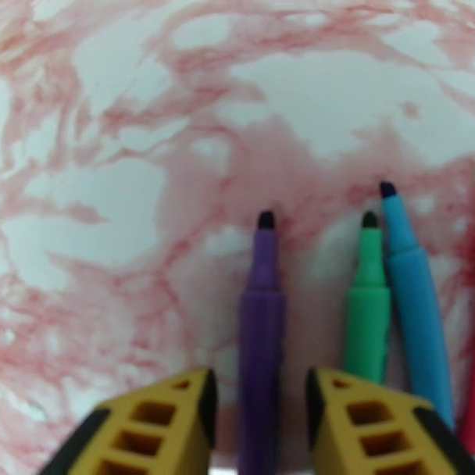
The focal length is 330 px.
Q: Before grasping the blue pen at <416, 304>, what lateral and vertical alignment move is needed? Report lengths in centimeters.
A: Shift it 4.8 cm right and 1.8 cm up.
Q: Before grasping the purple pen at <262, 305>, what lateral and vertical alignment move is needed? Report lengths in centimeters.
A: About 0.3 cm left and 1.8 cm up.
Q: How far is the green pen at <369, 307> from me, looking through this camera? Report lengths in centimeters.
A: It's about 9.6 cm away.
Q: How much more must the gripper move forward for its fingers to be level with the blue pen at <416, 304>? Report lengths in centimeters.
A: I'd say 1.5 cm.
Q: The gripper should point straight at the green pen at <369, 307>. How far must it move in each in-plane direction? Report lengths in centimeters.
A: 3.1 cm right and 1.8 cm up, then it's aligned.
Q: the depth at the purple pen at <262, 305>? Report lengths in centimeters.
A: Roughly 9.8 cm.
